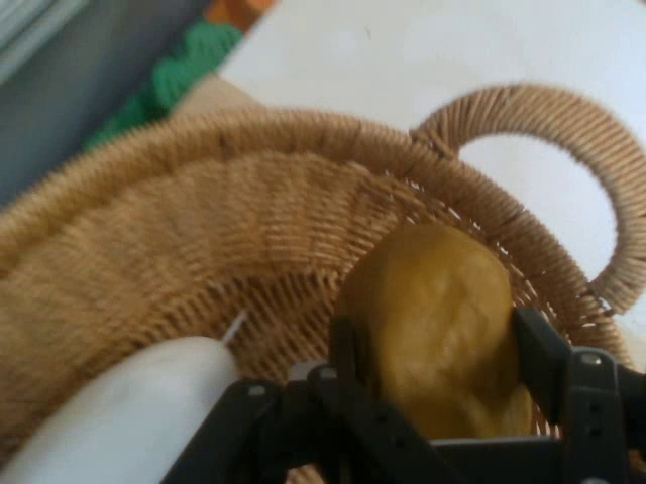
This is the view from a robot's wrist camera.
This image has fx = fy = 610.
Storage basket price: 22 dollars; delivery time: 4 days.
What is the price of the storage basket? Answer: 22 dollars
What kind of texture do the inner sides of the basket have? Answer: A woven, wicker-like texture
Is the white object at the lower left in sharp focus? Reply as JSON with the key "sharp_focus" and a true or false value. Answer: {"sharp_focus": false}
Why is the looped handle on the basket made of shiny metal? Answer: The looped handle isn't shiny metal; it is wrapped in tan woven material.
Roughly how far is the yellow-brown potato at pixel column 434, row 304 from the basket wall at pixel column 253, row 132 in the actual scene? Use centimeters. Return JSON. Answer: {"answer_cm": 11.8}
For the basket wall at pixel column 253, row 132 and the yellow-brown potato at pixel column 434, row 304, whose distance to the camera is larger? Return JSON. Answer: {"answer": "basket wall"}
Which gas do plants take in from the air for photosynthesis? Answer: Carbon dioxide
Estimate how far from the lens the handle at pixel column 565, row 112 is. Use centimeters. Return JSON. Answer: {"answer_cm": 22.3}
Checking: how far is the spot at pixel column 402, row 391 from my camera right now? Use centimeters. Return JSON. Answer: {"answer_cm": 15.4}
